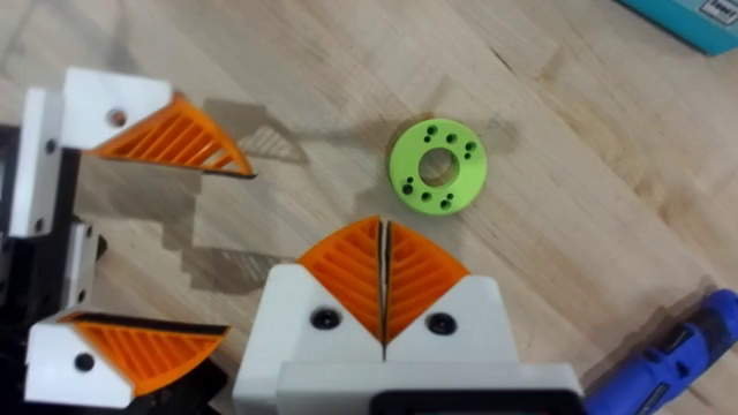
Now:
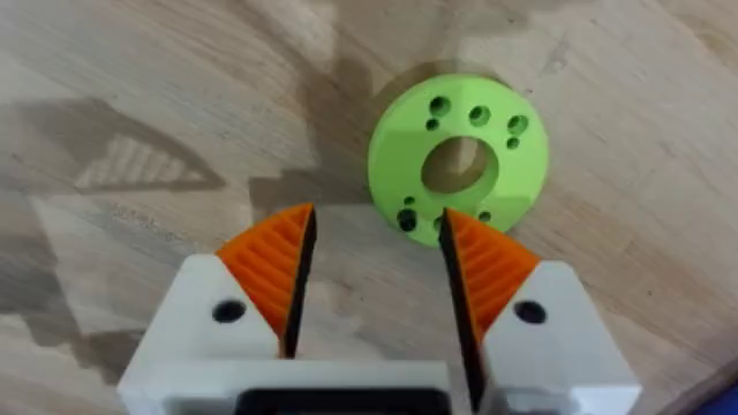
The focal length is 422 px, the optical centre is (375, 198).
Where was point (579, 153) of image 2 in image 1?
[506, 175]
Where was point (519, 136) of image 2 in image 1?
[471, 152]
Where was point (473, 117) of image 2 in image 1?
[448, 139]
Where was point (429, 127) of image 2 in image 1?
[425, 140]
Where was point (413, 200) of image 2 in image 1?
[412, 179]
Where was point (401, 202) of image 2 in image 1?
[405, 180]
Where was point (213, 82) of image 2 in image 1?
[320, 104]
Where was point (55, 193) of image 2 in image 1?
hidden
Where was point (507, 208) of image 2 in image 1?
[463, 193]
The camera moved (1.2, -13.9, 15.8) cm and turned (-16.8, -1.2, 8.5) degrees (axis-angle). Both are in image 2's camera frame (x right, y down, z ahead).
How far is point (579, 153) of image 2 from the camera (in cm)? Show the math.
In image 1: (506, 175)
Lens distortion: small
Corrected for the turn = (506, 175) rotated by (16.8, 1.2, -8.5) degrees = (510, 23)
Disparity in y = 23 - 153 = -130 px
Pixels from centre = 23 - 198 = -175 px
Depth = (focal length · move down - pixels from centre · move ahead) / disparity = (422 · (-13.9) - (-175) · 15.8) / (-130) = (-5865.8 - (-2765)) / (-130) = -3100.8 / (-130) = 23.9 cm
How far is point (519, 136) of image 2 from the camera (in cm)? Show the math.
In image 1: (471, 152)
Lens distortion: small
Corrected for the turn = (471, 152) rotated by (16.8, 1.2, -8.5) degrees = (471, 2)
Disparity in y = 2 - 136 = -134 px
Pixels from centre = 2 - 198 = -196 px
Depth = (focal length · move down - pixels from centre · move ahead) / disparity = (422 · (-13.9) - (-196) · 15.8) / (-134) = (-5865.8 - (-3096.8)) / (-134) = -2769 / (-134) = 20.7 cm
